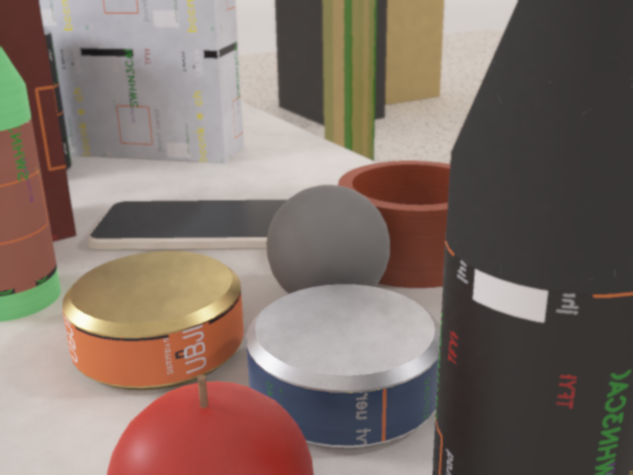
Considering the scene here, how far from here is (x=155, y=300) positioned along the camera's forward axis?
0.338 meters

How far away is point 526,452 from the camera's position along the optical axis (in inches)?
7.36

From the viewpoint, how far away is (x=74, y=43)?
2.079 feet

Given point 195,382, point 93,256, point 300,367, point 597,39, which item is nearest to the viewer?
point 597,39

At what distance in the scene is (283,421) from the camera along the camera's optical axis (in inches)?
8.93

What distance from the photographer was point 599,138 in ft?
0.514

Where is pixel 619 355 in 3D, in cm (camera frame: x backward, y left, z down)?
(-17.4, -7.2, 2.8)

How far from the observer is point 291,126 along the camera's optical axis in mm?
765

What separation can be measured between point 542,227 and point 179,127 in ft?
1.701

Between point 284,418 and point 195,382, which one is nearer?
point 284,418

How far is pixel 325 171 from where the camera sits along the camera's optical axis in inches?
24.50

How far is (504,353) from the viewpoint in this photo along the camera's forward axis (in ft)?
0.591

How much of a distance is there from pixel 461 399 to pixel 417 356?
0.308ft

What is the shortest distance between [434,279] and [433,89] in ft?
11.989

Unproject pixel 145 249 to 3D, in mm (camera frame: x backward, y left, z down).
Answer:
(-477, 112, 8)

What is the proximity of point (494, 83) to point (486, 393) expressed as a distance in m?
0.078
